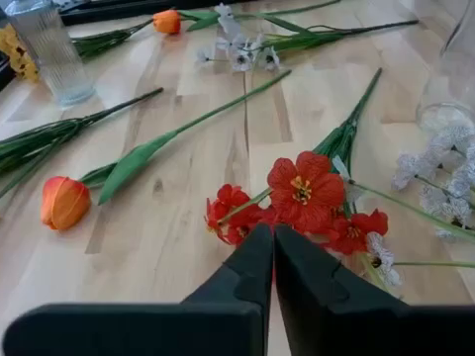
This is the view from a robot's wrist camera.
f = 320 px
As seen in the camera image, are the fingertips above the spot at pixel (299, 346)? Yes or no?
Yes.
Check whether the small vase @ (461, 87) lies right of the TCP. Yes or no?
Yes.
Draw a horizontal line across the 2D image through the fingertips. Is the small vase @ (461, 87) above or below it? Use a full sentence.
The small vase @ (461, 87) appears above the fingertips in the 2D image.
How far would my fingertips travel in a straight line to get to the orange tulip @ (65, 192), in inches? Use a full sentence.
Distance from the claw tips to the orange tulip @ (65, 192) is estimated at 8.5 inches.
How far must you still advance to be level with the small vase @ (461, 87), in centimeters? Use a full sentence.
Only counting the approach direction, the small vase @ (461, 87) is forward of the fingertip plane by 19.3 centimeters.
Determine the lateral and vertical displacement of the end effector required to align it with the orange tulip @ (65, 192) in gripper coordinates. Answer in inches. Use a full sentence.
To center the orange tulip @ (65, 192) on the tool axis, the gripper moves 6.1 inches to the left and 1.7 inches down.
